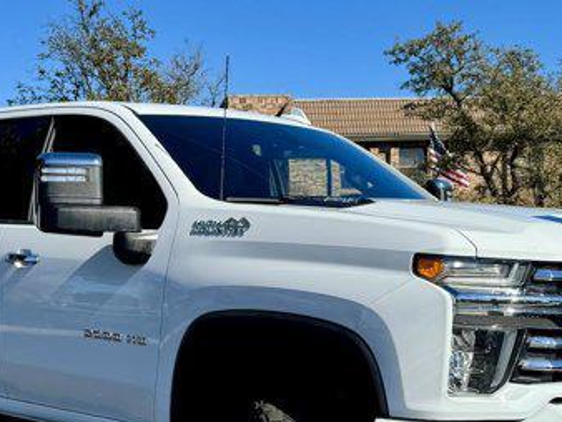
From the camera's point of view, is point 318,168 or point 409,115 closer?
point 318,168

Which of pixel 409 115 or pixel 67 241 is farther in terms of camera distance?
pixel 409 115

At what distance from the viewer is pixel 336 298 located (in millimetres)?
3744

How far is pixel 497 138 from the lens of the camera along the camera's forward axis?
95.0 feet

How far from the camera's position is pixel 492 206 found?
4637mm

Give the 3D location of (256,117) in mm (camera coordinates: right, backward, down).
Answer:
(-127, -5558, -492)

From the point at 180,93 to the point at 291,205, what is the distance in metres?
20.4

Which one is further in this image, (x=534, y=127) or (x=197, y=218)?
(x=534, y=127)

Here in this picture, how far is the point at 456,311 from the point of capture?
11.5 feet

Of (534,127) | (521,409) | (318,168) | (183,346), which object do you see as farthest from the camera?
(534,127)

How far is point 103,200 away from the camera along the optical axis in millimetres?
4913

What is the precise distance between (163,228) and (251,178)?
60 centimetres

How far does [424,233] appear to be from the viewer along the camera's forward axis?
3606 millimetres

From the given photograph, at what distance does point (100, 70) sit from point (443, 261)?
19487mm

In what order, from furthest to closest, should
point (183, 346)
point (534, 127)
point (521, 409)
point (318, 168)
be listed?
point (534, 127) → point (318, 168) → point (183, 346) → point (521, 409)

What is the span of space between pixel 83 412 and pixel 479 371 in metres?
2.00

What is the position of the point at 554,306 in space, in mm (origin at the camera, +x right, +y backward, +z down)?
(924, -3613, 324)

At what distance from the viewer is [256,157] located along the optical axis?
5.09m

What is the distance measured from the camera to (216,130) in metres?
5.16

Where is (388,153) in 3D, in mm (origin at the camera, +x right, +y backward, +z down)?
(3705, -36890, -1982)

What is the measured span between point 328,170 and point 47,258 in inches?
58.1

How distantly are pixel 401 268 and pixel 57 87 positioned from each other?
769 inches

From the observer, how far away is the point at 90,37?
22372 mm
